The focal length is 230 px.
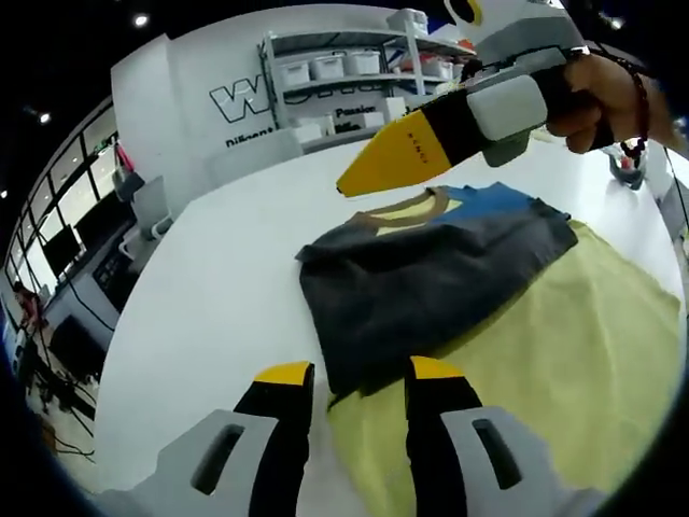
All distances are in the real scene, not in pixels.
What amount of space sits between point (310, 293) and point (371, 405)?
0.336ft

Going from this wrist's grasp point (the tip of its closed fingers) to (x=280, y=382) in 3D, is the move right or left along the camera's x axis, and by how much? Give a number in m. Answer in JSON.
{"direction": "left", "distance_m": 0.026}

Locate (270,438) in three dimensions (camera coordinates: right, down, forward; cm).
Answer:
(-2.3, 5.3, 4.8)

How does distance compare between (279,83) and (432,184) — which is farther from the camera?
(279,83)

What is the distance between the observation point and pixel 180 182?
1.762m

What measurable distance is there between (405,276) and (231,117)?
255.9 centimetres

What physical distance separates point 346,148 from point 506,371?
33.90 inches

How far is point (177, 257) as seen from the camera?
32.6 cm

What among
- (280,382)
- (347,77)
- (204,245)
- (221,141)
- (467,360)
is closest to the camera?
(280,382)

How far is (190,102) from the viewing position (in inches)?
58.17

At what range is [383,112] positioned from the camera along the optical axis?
2078 mm

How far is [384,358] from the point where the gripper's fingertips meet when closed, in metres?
0.025

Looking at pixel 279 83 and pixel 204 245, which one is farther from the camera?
pixel 279 83

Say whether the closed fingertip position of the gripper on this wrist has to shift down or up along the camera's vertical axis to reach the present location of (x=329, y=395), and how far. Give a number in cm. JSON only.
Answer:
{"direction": "down", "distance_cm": 3.3}

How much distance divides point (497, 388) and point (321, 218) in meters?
0.288

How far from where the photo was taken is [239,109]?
1.822 meters

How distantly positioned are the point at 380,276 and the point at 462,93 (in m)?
0.147

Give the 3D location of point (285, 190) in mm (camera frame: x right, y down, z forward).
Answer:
(-141, -150, 476)

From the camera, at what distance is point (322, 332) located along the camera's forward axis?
0.494 feet

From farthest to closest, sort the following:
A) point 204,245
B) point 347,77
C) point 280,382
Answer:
1. point 347,77
2. point 204,245
3. point 280,382

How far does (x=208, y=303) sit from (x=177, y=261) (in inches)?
7.33

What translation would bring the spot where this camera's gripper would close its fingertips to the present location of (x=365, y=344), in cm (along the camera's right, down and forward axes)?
(1.2, 0.3, 1.0)

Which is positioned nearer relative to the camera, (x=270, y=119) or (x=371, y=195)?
(x=371, y=195)

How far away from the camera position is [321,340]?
145 millimetres

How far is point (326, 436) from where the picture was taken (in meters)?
0.098

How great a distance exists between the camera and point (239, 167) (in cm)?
85.6

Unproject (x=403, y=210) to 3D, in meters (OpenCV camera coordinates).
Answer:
(0.069, -0.061, 0.284)
